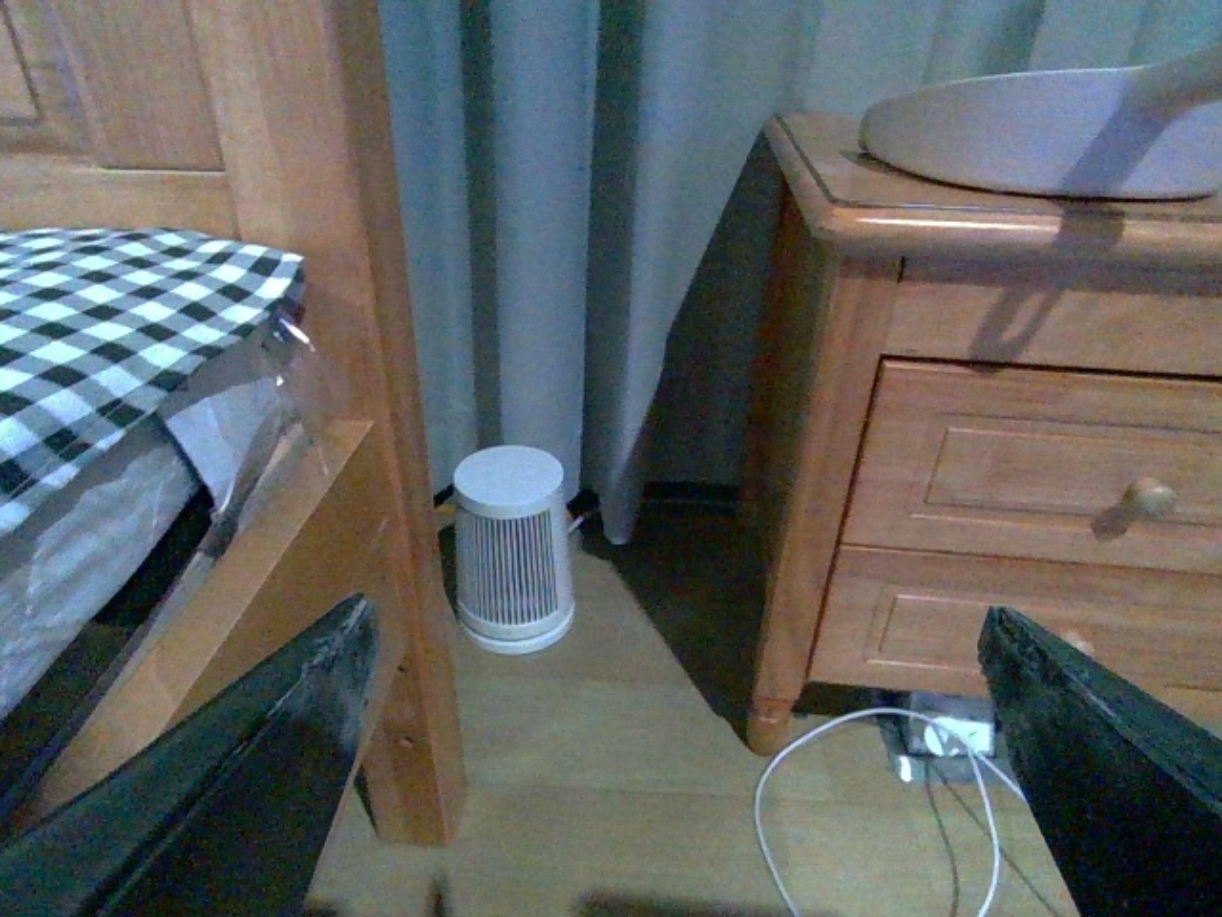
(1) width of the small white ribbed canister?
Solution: Somewhere near 12.0 cm.
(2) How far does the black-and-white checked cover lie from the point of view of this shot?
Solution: I'd say 25.9 cm.
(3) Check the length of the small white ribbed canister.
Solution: My estimate is 22.7 cm.
